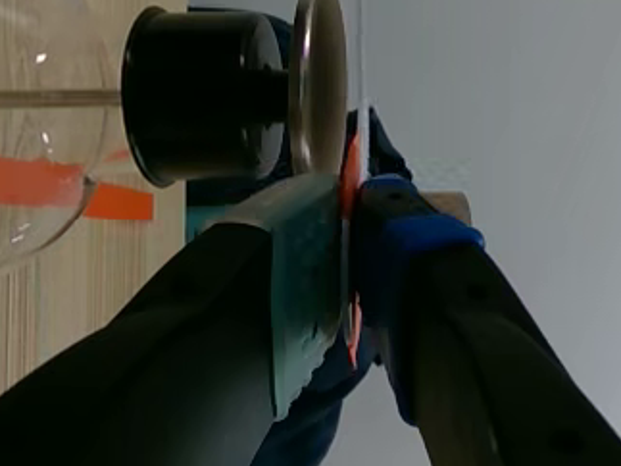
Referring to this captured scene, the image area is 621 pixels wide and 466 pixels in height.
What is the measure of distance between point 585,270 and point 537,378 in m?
1.272

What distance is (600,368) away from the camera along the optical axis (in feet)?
4.715

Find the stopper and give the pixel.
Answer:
(202,95)

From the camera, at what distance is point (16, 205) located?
1.112ft

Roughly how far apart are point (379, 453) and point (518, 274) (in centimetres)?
62.0

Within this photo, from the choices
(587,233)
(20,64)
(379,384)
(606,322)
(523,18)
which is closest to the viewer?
(20,64)

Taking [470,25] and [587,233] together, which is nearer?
[470,25]

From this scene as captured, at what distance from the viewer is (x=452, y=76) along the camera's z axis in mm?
1044

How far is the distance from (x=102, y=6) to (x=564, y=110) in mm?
800

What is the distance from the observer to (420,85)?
3.480 ft

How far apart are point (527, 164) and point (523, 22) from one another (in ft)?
0.794

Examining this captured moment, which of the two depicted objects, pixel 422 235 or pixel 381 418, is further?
pixel 381 418

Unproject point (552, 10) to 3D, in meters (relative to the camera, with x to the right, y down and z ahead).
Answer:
(0.322, -0.297, 0.956)

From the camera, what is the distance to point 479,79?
1.040 meters

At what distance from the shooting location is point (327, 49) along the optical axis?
156 millimetres

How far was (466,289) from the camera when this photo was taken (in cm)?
9.2

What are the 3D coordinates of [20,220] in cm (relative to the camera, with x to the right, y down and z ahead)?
(-12.3, -0.6, 34.2)

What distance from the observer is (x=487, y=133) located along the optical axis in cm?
109.9
